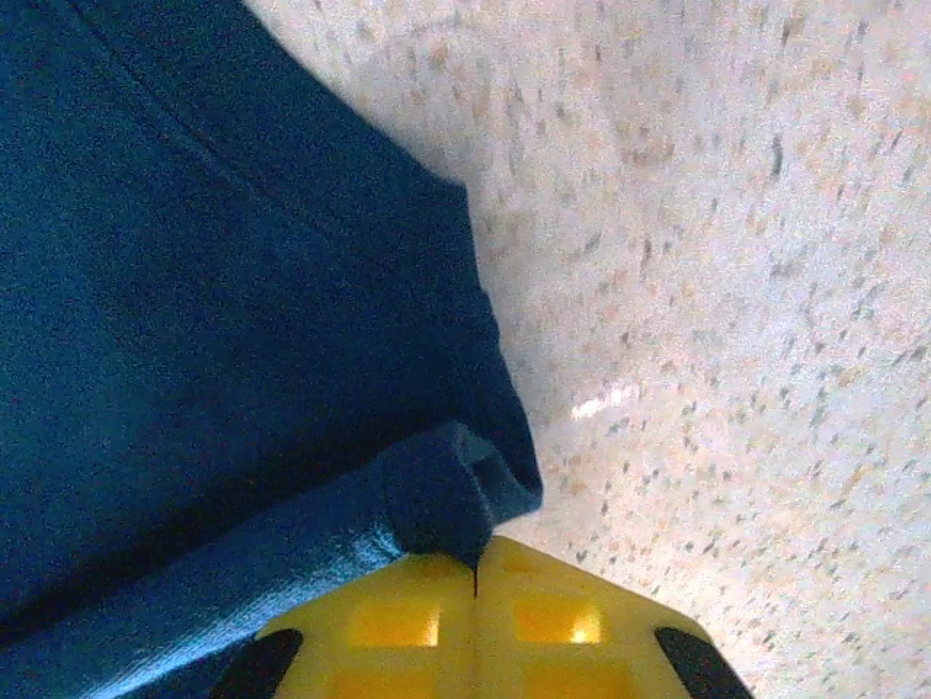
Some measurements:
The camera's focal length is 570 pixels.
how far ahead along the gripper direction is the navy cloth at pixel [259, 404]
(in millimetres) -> about 43 millimeters
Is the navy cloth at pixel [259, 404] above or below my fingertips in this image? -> above
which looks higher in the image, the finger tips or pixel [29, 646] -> the finger tips
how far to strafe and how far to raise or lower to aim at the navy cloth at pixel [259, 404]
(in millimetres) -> left 49 millimeters, up 5 millimeters
